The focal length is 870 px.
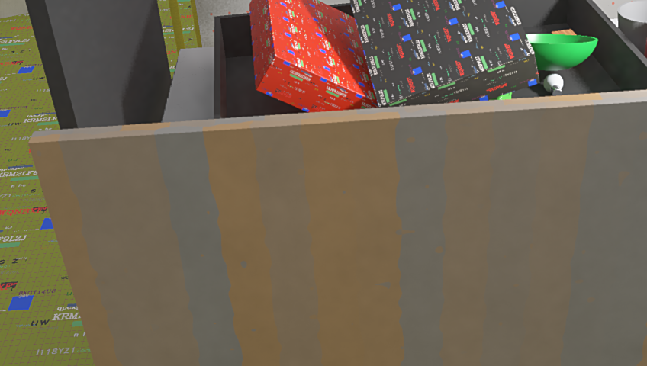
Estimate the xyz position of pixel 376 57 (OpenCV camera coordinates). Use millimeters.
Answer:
(71, -168, 1170)

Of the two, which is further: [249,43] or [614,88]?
[249,43]

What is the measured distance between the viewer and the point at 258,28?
1236 mm

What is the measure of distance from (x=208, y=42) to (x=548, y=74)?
784mm

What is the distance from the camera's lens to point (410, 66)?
1.141m

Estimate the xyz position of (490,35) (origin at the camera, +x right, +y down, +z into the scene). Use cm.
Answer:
(21.5, -19.1, 112.8)

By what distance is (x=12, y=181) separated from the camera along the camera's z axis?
2.368m

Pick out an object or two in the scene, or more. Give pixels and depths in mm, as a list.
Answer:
- box (310, 56): 1155 mm
- bowl (560, 52): 1226 mm
- bulb (553, 84): 1271 mm

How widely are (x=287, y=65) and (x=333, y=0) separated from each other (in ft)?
2.400

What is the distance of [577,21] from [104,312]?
36.73 inches

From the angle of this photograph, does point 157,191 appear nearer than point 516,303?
Yes

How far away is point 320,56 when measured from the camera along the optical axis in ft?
3.847

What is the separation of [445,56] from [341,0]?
2.326 ft

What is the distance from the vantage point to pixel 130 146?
767mm

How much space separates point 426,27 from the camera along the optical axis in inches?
46.18

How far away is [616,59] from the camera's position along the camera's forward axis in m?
1.290

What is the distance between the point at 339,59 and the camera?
1.200m

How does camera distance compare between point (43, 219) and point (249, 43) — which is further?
point (43, 219)
